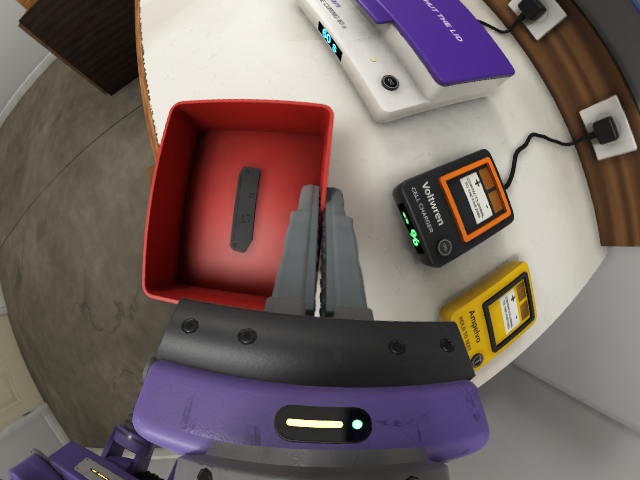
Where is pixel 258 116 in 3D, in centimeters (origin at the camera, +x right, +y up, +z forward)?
(-4.2, 8.5, 15.7)

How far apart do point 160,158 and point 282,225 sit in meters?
0.098

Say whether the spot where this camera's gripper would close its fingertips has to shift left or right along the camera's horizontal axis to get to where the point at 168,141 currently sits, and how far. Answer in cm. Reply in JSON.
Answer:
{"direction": "left", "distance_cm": 10.1}

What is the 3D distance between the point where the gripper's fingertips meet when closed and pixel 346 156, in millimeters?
90

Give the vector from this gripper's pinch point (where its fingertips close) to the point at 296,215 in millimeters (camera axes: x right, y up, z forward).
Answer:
(-12, -16, -41)

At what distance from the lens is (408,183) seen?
207 mm

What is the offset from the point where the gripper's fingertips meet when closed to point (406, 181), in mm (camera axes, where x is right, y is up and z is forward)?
(74, 23, 41)

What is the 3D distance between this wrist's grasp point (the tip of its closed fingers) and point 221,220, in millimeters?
77

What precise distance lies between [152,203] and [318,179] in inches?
4.62

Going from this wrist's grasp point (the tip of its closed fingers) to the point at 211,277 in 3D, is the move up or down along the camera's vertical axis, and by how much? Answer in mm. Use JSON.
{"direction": "down", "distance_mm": 56}

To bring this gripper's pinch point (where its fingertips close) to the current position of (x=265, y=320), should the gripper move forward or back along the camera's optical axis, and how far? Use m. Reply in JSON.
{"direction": "back", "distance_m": 0.105}

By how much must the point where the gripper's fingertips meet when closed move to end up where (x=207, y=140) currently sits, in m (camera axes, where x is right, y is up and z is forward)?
(-0.091, 0.052, 0.014)

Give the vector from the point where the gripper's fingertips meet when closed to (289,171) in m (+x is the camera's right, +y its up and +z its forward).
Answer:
(-0.023, 0.023, 0.017)

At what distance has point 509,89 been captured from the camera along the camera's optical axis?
250 millimetres

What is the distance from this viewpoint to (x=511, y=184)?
0.808 ft

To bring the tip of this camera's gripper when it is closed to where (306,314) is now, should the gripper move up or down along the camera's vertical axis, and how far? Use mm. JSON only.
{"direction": "down", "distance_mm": 52}

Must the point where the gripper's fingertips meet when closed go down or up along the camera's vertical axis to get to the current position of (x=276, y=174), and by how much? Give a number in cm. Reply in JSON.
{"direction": "up", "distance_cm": 2.1}

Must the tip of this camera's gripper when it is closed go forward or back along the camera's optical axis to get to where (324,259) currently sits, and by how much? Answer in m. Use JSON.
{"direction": "back", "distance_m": 0.059}

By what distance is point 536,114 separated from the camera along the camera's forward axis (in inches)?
9.96

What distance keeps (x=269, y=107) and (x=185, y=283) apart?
14.3cm
